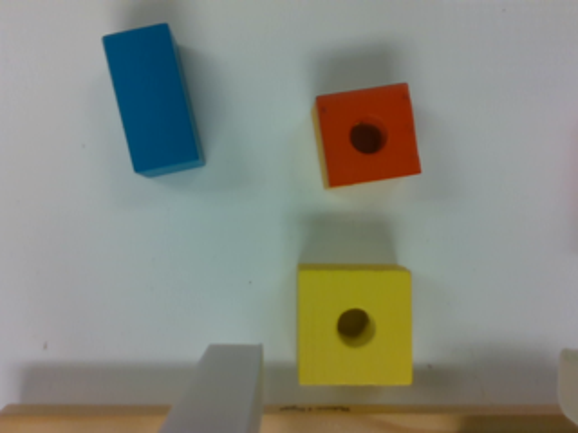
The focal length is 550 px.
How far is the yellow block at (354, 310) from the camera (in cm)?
24.0
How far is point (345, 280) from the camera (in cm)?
24.0
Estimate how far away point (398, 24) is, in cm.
26.9
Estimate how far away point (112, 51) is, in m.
0.24
